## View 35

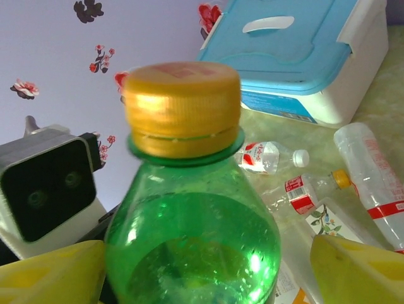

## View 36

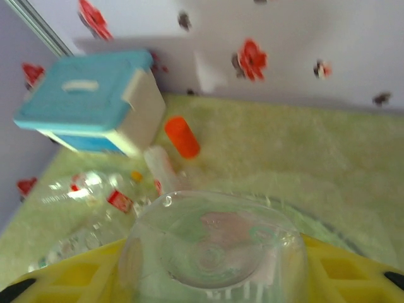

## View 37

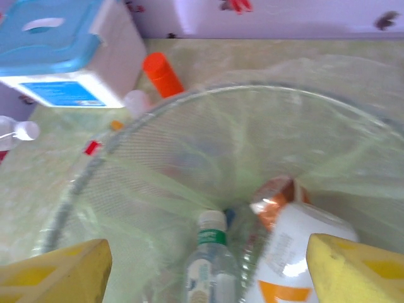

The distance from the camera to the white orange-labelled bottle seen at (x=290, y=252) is 0.196 metres.
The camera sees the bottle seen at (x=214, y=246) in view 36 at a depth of 0.093 metres.
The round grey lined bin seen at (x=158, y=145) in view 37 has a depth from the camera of 0.219 metres.
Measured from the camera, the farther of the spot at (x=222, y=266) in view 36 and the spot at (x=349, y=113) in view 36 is the spot at (x=349, y=113) in view 36.
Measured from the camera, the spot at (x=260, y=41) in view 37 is 0.563 metres away.
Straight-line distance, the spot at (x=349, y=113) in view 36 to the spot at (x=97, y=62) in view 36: 0.629 metres.
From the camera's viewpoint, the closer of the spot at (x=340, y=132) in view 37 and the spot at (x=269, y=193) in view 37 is the spot at (x=340, y=132) in view 37.
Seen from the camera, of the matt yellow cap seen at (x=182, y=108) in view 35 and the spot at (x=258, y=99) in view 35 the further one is the spot at (x=258, y=99) in view 35.
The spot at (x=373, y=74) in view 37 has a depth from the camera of 0.453 metres.
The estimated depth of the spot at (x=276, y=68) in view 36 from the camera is 0.562 metres.
